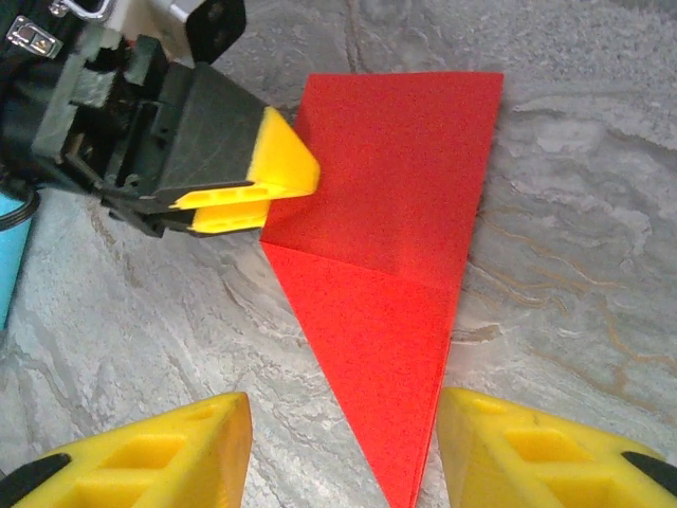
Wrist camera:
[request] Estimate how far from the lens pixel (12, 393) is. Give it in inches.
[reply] 13 inches
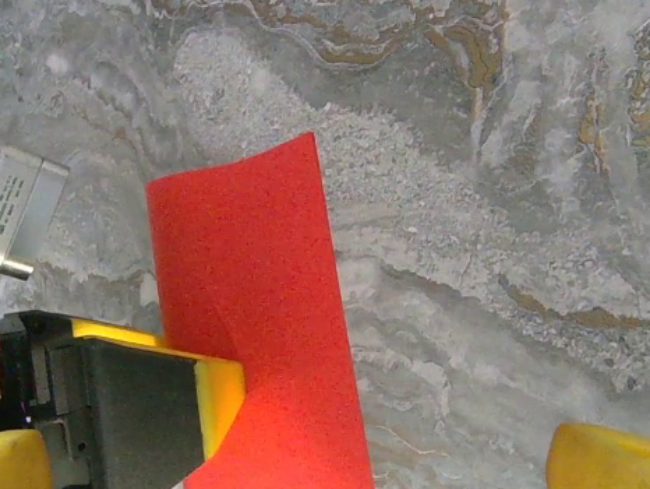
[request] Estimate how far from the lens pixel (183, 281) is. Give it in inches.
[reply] 10 inches
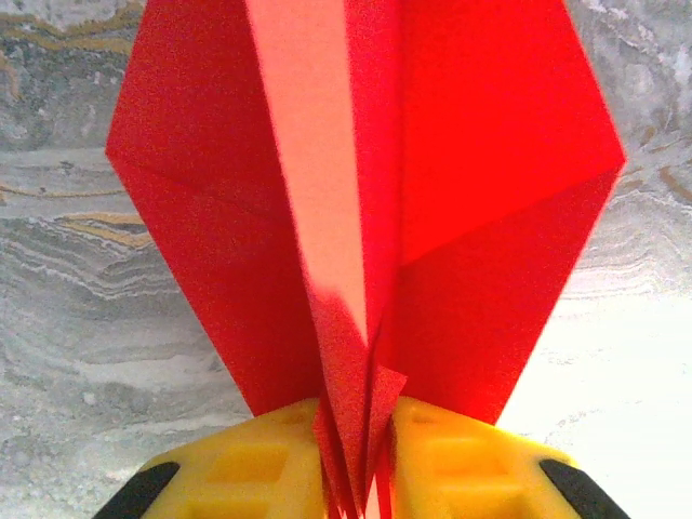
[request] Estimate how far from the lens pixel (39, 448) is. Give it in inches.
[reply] 4 inches
